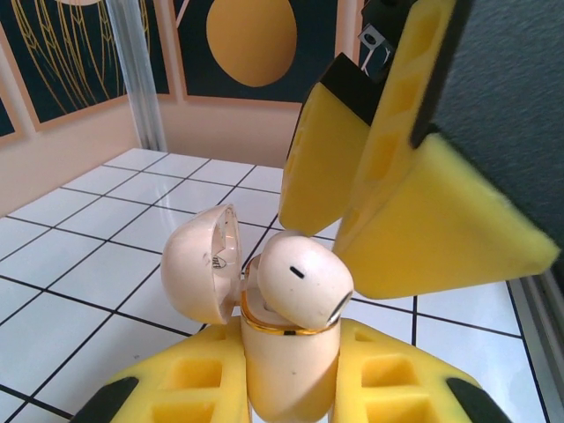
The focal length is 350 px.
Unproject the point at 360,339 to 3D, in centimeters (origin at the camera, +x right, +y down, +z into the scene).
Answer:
(1.8, 2.9, 8.0)

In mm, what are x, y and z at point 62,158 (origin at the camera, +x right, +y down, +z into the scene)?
(-386, -98, 611)

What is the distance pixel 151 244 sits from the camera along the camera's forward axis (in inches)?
18.41

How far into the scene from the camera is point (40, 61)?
0.55 m

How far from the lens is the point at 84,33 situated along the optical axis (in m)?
0.61

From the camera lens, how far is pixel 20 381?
302mm

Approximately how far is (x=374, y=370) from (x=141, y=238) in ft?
1.51

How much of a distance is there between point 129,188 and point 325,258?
1.991 feet

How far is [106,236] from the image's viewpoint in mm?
485

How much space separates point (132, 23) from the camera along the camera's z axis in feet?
2.21

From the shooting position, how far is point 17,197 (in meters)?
0.55

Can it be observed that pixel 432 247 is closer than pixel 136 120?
Yes

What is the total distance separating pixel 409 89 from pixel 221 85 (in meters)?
0.68

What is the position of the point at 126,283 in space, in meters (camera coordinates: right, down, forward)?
(-0.180, 0.082, 0.405)

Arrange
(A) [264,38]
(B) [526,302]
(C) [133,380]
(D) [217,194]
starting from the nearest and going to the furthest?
(C) [133,380] → (B) [526,302] → (D) [217,194] → (A) [264,38]

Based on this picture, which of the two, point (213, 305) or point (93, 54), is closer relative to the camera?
point (213, 305)

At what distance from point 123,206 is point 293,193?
482mm

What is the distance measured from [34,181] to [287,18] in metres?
0.51

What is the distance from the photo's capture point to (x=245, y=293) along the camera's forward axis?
0.07 meters

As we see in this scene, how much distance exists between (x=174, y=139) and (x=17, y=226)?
0.38m

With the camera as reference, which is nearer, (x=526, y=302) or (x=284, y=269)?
(x=284, y=269)

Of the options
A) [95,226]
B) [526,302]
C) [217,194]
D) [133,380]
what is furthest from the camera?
[217,194]

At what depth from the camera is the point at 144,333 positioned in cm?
34.3
